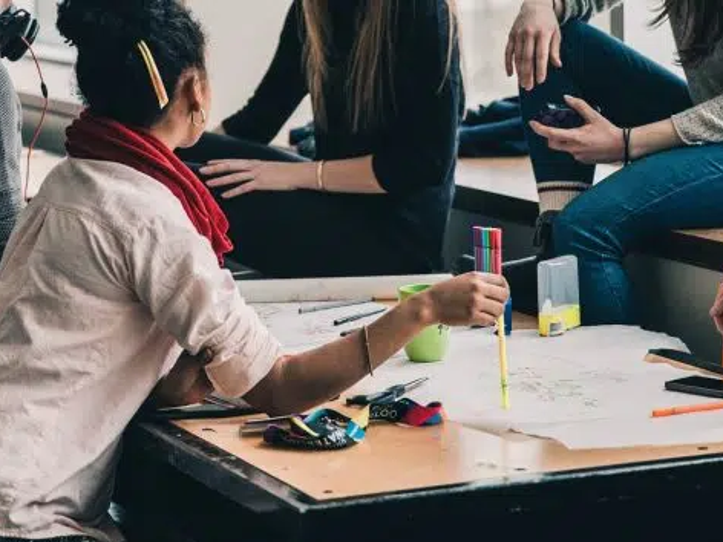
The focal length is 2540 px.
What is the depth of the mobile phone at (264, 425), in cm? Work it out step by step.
Opposite edges: (239, 429), (289, 423)
Real size across the line of sight ≈ 6.5 cm
Apparent size = sqrt((289 - 239)^2 + (429 - 423)^2) = 50 px
Depth = focal length * real size / apparent size = 2540 * 6.5 / 50 = 330.2 cm
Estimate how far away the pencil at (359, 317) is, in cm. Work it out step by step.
Opposite edges: (332, 323), (385, 308)
Real size across the line of sight ≈ 8.5 cm
Apparent size = sqrt((385 - 332)^2 + (323 - 308)^2) = 55 px
Depth = focal length * real size / apparent size = 2540 * 8.5 / 55 = 392.5 cm
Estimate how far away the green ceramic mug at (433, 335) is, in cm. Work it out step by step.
Opposite edges: (420, 283), (430, 363)
Real size across the line of sight ≈ 11.5 cm
Apparent size = sqrt((430 - 420)^2 + (363 - 283)^2) = 81 px
Depth = focal length * real size / apparent size = 2540 * 11.5 / 81 = 360.6 cm
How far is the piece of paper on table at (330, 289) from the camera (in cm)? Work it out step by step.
Opposite edges: (236, 283), (450, 277)
Real size across the line of sight ≈ 35.0 cm
Apparent size = sqrt((450 - 236)^2 + (283 - 277)^2) = 214 px
Depth = focal length * real size / apparent size = 2540 * 35.0 / 214 = 415.4 cm
